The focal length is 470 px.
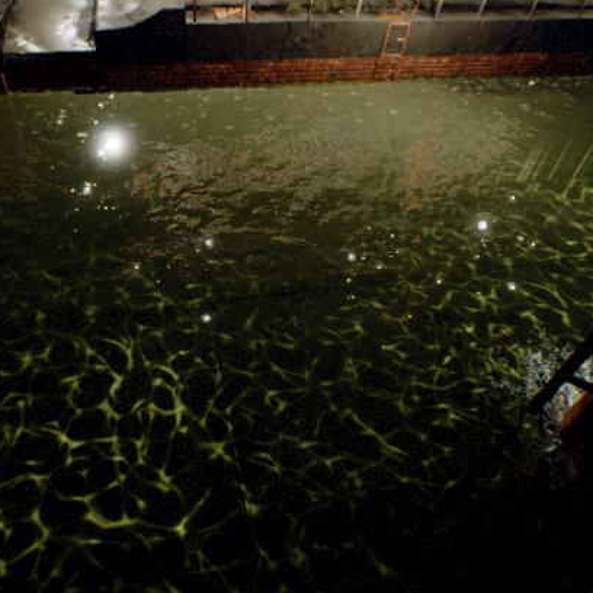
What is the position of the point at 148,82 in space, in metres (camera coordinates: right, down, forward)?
(-2.93, -4.27, 8.62)

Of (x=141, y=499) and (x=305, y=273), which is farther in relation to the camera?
(x=305, y=273)

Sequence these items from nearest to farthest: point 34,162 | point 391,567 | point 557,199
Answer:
1. point 391,567
2. point 34,162
3. point 557,199

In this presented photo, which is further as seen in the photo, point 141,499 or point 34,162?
point 34,162

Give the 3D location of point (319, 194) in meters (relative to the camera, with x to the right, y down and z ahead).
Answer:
(0.54, -2.69, 12.06)

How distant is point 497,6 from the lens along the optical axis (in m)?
10.7

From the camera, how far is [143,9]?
26.8ft

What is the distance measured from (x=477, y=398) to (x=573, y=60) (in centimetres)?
831

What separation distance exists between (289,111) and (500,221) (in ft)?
22.4

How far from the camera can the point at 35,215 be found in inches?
391

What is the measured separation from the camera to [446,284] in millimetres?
11914

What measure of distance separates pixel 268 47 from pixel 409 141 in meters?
4.52

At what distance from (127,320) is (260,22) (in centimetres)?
661

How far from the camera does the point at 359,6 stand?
892cm

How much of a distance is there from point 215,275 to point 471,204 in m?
7.48

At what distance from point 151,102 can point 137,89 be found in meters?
0.40

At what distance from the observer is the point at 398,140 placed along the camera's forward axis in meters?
11.6

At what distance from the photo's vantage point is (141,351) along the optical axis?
9379 millimetres

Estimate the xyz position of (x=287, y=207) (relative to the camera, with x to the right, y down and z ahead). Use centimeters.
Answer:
(-28, -232, 1180)

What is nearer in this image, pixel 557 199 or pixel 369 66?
pixel 369 66

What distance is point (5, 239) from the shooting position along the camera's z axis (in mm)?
9818

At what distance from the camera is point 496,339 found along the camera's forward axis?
11114mm

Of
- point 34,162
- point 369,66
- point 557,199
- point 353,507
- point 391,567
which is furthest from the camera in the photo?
point 557,199
